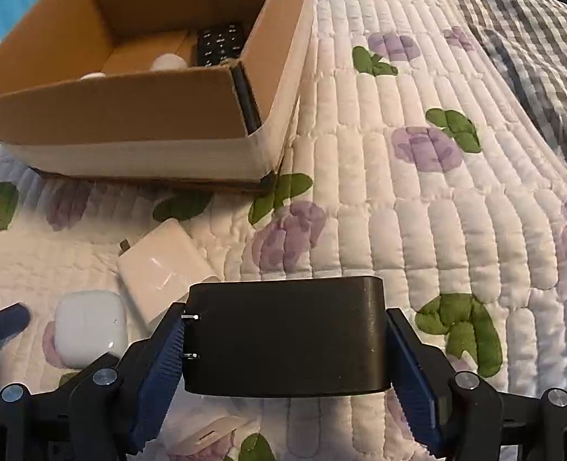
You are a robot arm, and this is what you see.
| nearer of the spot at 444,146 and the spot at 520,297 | the spot at 520,297 |
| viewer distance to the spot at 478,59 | 0.23 m |
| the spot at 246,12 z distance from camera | 0.26 m |
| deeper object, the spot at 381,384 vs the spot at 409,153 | the spot at 409,153 |
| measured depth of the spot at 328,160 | 0.20 m |
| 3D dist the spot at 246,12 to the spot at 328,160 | 0.18 m |
